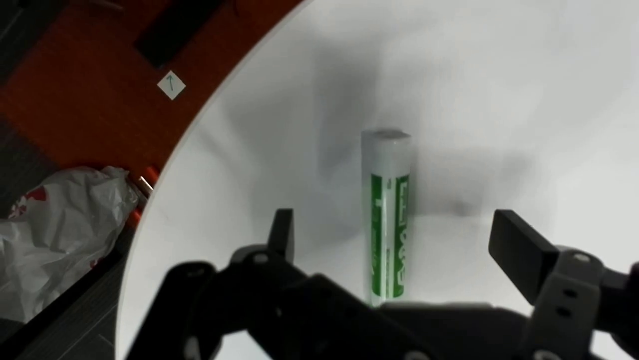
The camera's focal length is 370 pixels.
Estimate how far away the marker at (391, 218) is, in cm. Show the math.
Actual size ≈ 2.1 cm
Edge pixels: (364, 218), (408, 218)
Size in pixels = 408 - 364 = 44 px
Depth = focal length × actual size / size in pixels = 370 × 2.1 / 44 = 17.7 cm
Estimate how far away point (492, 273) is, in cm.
19.8
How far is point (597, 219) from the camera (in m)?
0.19
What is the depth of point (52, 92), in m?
0.86
